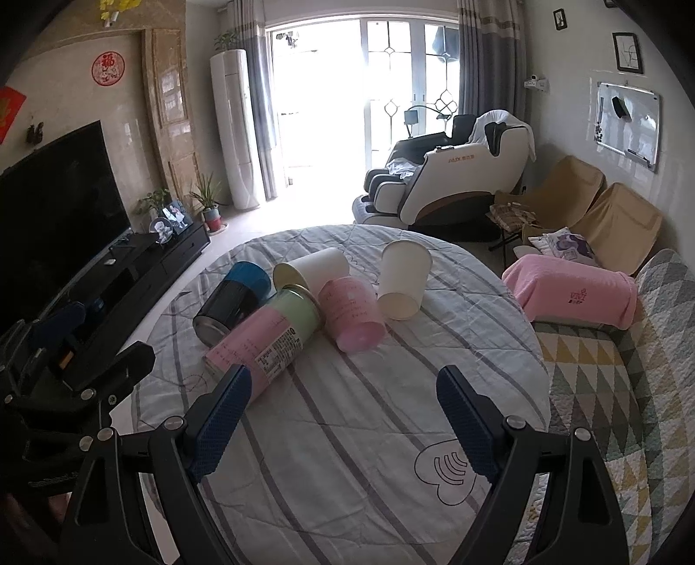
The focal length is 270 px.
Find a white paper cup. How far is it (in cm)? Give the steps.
Pixel: (406, 261)
Edge pixels: (379, 276), (426, 283)
Size in the image = sqrt((426 - 379)^2 + (283 - 276)^2) = 48 px
Actual size: about 5.9 cm
Depth = focal length * actual size / size in the image = 270 * 5.9 / 48 = 33.2 cm
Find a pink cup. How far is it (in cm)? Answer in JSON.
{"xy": [355, 326], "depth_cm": 26.4}
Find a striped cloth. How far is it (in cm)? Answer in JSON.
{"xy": [346, 463], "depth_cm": 20.0}
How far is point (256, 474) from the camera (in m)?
0.190
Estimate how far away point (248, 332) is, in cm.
24.3
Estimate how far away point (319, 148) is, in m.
2.779
